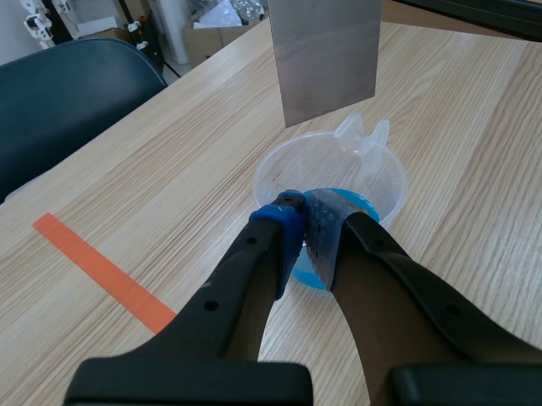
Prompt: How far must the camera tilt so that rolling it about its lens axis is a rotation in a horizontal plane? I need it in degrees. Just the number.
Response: 41

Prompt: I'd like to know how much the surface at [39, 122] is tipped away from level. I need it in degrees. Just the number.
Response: 65

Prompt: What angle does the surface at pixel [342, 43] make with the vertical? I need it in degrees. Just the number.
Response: 0

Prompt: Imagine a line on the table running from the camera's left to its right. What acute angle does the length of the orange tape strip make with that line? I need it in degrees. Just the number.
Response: 36

